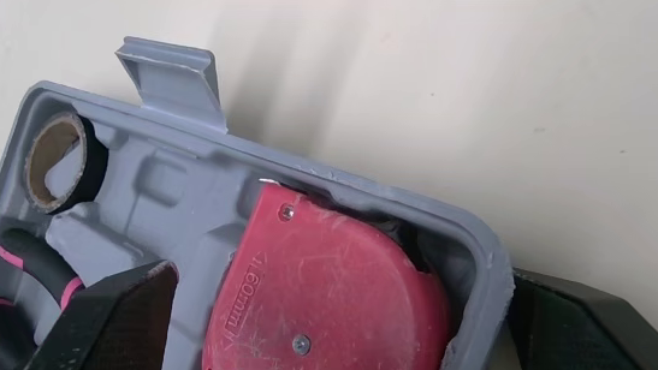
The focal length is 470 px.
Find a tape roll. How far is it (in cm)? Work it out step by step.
Location: (67, 131)
Endpoints: (45, 213), (86, 119)
Size in pixels = √((86 - 45)² + (213 - 119)²) = 103 px
True size ≈ 3.9 cm
Depth = focal length × true size / size in pixels = 470 × 3.9 / 103 = 17.8 cm
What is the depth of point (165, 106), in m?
0.14
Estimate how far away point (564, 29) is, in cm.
9.9
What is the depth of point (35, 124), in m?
0.19
